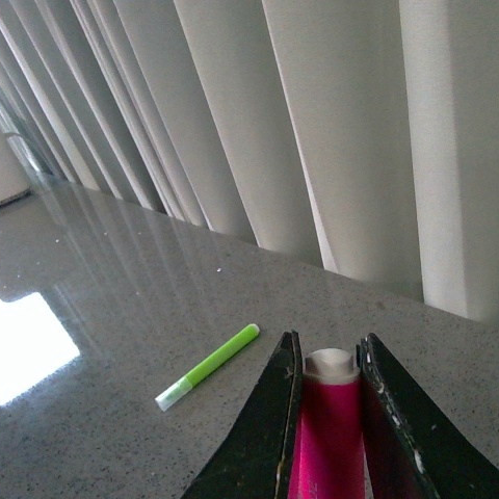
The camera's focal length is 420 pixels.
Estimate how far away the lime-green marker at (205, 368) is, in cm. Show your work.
Real span ≈ 13.0 cm
Edge pixels: (159, 405), (258, 326)
Span in pixels = √((258 − 159)² + (405 − 326)²) = 127 px
Depth = focal length × real span ÷ span in pixels = 420 × 13.0 ÷ 127 = 43.0 cm
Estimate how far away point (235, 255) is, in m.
0.635
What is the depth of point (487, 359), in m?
0.371
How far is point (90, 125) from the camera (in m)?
0.898
